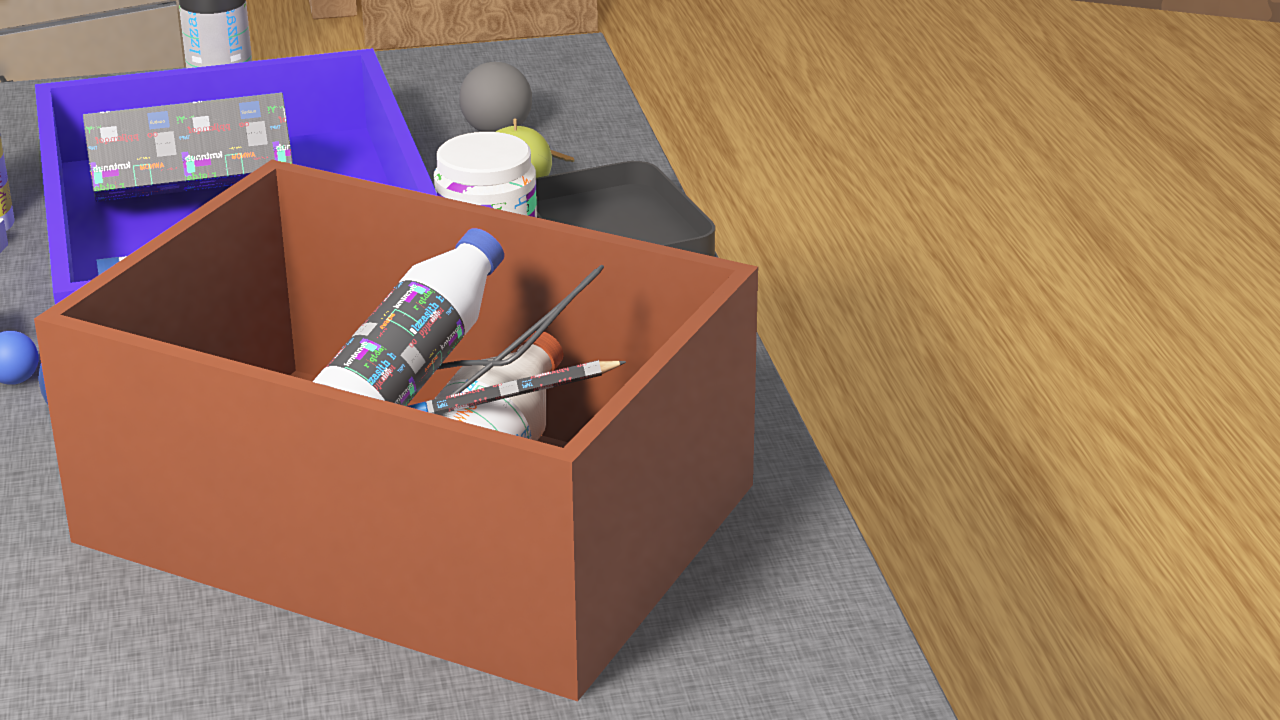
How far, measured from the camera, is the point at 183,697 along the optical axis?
4.326ft

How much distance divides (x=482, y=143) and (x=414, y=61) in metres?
0.42

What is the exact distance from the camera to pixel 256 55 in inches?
165.62

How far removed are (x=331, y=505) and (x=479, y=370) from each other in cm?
15.0

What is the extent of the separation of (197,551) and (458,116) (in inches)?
29.36

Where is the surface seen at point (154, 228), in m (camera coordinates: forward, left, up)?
(1.851, 0.409, 0.111)

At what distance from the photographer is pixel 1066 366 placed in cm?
317.7

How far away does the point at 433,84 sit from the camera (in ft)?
6.96

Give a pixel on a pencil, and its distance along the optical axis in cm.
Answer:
[517, 387], 138.4 cm

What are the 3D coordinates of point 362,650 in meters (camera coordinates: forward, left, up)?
(1.357, 0.171, -0.179)

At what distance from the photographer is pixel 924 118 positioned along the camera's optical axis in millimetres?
3935

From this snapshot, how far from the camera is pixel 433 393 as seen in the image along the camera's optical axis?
1594 mm

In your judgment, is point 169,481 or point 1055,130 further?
point 1055,130

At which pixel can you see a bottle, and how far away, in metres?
(417,323), 1.375 metres

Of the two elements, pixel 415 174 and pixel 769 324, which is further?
pixel 769 324

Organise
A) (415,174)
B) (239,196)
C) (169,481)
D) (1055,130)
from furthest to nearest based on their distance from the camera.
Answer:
(1055,130) → (415,174) → (239,196) → (169,481)

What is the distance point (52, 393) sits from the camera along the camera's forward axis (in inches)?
55.06

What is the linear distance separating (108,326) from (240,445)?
0.15 meters

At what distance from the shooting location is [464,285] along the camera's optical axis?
1399 millimetres
